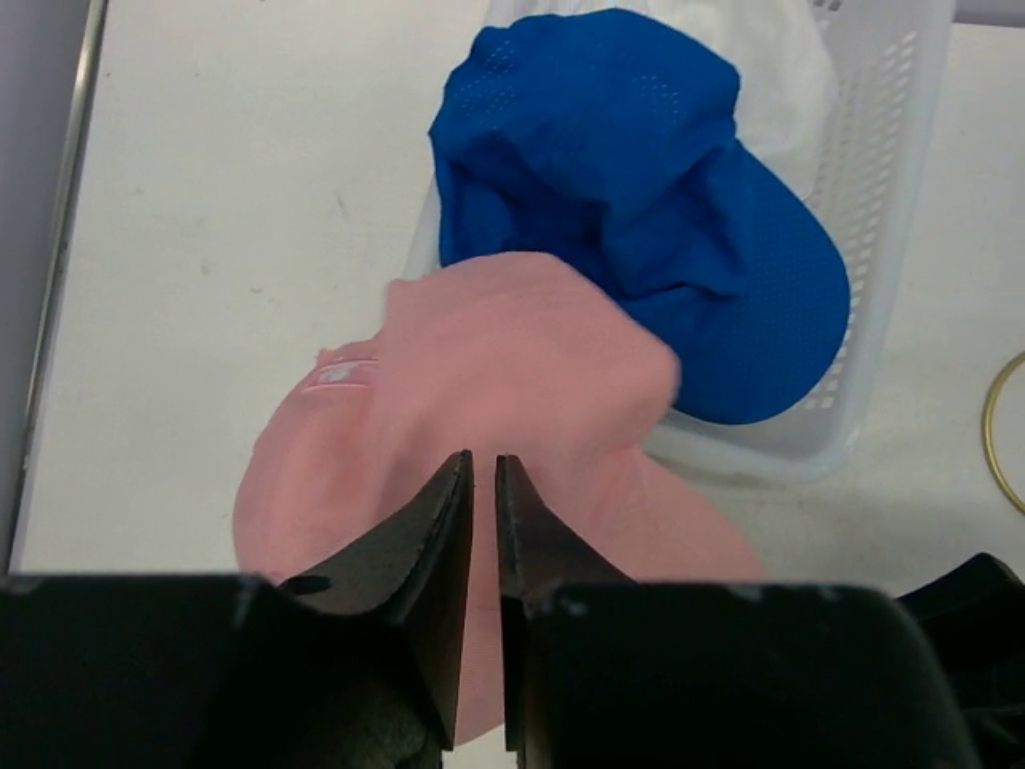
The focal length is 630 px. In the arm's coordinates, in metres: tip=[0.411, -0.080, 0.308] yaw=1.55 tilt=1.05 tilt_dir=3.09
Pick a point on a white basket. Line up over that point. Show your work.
White basket: pixel (888, 44)
Where the gripper would land: (489, 484)
Error right in the image: about 0.254 m
Error up in the image: about 0.281 m
Image right, in the arm's axes = (cos(yaw), sin(yaw)) = (cos(1.55), sin(1.55)) = (0.021, 1.000)
Image up, in the arm's axes = (-sin(yaw), cos(yaw)) = (-1.000, 0.021)
Move = error right * image right + error up * image up = 0.254 * (0.021, 1.000) + 0.281 * (-1.000, 0.021) = (-0.276, 0.260) m
Target = tip + move = (0.411, -0.080) + (-0.276, 0.260) = (0.135, 0.180) m
Length of the move = sqrt((-0.276)^2 + 0.260^2) = 0.379 m
Lined up before the move (within 0.02 m)? 0.379 >= 0.02, so no
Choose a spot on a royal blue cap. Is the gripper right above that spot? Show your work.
Royal blue cap: pixel (585, 143)
Where the gripper would land: (489, 484)
Error right in the image: about 0.040 m
Error up in the image: about 0.142 m
Image right, in the arm's axes = (cos(yaw), sin(yaw)) = (cos(1.55), sin(1.55)) = (0.021, 1.000)
Image up, in the arm's axes = (-sin(yaw), cos(yaw)) = (-1.000, 0.021)
Move = error right * image right + error up * image up = 0.040 * (0.021, 1.000) + 0.142 * (-1.000, 0.021) = (-0.141, 0.043) m
Target = tip + move = (0.411, -0.080) + (-0.141, 0.043) = (0.270, -0.037) m
Length of the move = sqrt((-0.141)^2 + 0.043^2) = 0.147 m
Lined up (within 0.02 m)? 0.147 >= 0.02, so no
